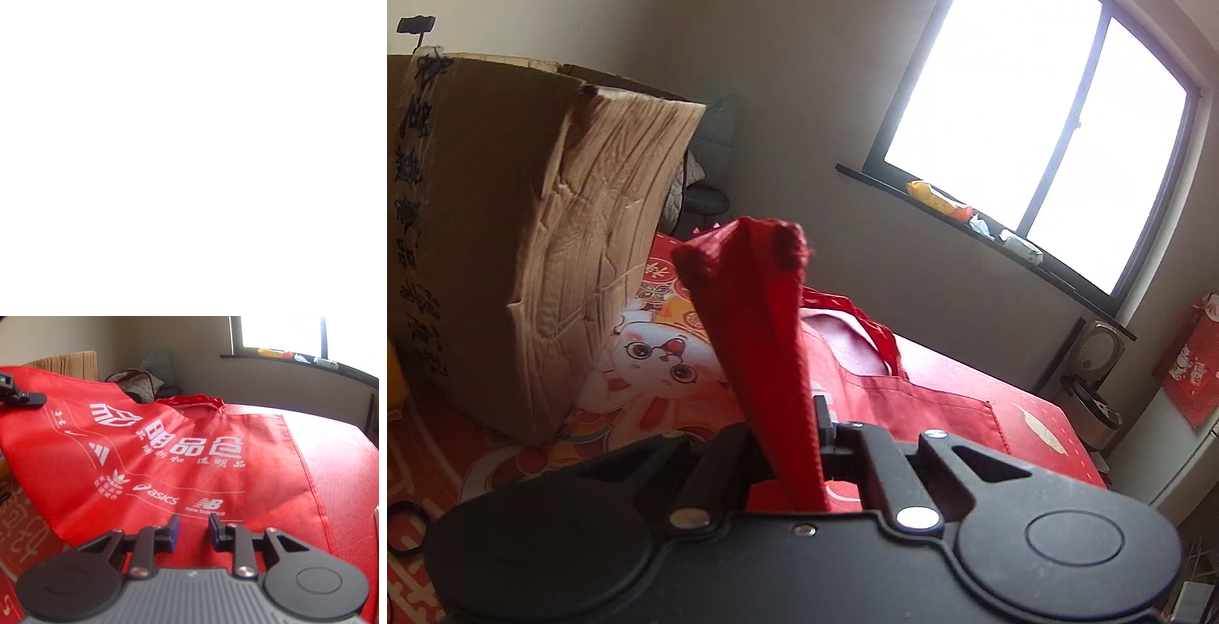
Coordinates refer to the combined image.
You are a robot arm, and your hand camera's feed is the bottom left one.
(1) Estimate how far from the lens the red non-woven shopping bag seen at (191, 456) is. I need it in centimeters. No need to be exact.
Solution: 24 cm.
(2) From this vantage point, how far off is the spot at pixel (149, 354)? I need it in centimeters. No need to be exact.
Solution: 126 cm.
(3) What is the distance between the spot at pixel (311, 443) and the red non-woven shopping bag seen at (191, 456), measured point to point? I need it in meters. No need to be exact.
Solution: 0.25 m.
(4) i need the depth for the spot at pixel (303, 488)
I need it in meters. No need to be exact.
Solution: 0.17 m.
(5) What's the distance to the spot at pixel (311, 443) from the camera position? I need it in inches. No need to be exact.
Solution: 12 in.
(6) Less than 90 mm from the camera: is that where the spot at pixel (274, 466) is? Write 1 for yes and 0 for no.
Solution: 0
